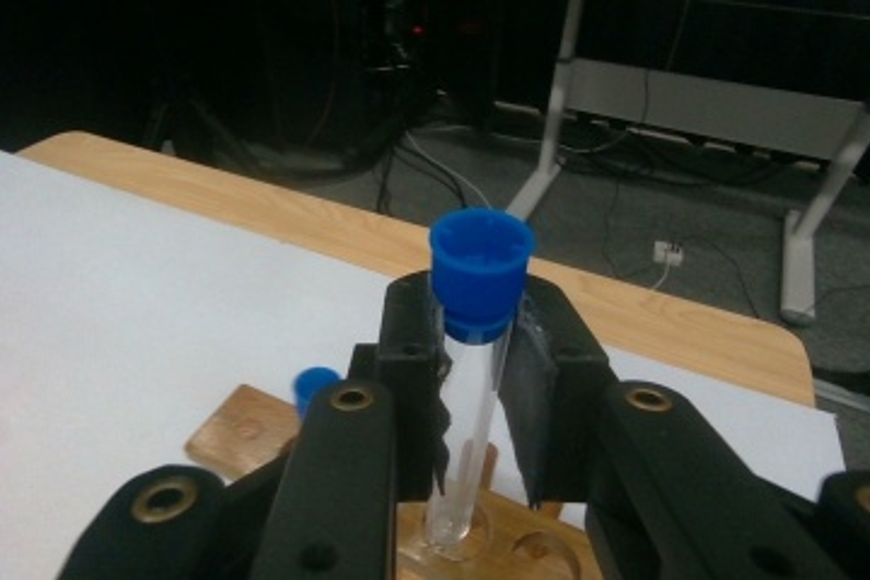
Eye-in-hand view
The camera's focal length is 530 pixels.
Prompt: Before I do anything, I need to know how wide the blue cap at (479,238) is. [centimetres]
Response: 1.3 centimetres

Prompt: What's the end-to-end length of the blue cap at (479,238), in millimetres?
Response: 19 millimetres

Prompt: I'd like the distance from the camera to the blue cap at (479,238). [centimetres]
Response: 7.4 centimetres

